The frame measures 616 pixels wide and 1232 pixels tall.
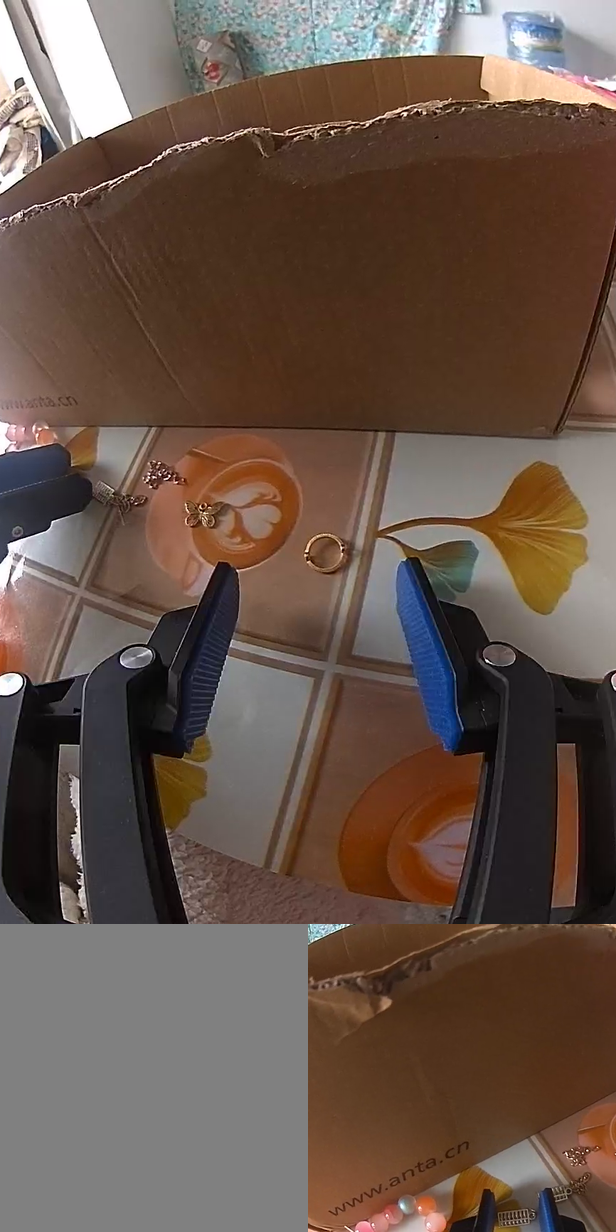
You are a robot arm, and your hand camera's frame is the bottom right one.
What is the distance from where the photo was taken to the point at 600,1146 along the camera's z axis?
134 mm

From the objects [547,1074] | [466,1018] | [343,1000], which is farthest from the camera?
[547,1074]

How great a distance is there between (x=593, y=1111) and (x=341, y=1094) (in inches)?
5.45

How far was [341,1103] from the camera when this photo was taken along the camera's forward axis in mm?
82

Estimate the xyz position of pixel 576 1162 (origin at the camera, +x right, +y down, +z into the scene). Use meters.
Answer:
(0.059, 0.043, 0.129)

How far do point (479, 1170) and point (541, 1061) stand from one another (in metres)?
0.065

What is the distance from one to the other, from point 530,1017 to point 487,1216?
0.073 meters

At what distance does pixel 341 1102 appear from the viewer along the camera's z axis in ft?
0.267

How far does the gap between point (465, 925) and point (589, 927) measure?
225mm

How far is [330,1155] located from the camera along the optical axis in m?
0.091

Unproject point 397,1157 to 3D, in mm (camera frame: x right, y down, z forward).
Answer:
(-28, 32, 109)

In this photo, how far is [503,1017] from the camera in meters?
0.089

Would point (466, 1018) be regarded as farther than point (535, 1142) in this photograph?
No

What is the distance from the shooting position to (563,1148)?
138 millimetres

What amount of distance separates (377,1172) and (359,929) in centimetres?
23.3

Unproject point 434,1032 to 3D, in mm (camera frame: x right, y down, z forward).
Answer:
(-8, -14, 82)

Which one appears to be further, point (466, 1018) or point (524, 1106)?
point (524, 1106)

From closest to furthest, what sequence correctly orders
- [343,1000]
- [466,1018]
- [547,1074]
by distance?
1. [343,1000]
2. [466,1018]
3. [547,1074]

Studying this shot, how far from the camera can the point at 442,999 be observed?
7.6 cm

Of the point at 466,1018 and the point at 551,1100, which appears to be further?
the point at 551,1100

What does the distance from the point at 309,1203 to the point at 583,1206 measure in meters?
0.129

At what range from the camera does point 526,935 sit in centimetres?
7.2

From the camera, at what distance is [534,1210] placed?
114 mm
